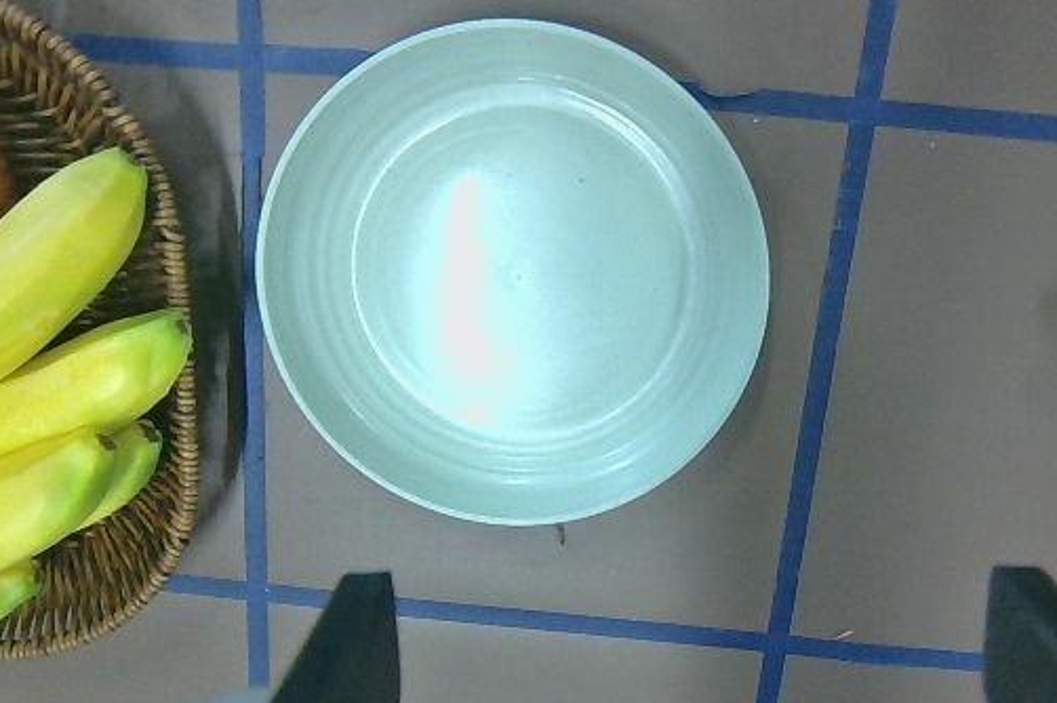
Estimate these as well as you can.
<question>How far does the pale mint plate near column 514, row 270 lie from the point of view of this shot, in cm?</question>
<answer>~39.6 cm</answer>
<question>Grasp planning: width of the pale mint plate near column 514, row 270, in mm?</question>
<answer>~195 mm</answer>
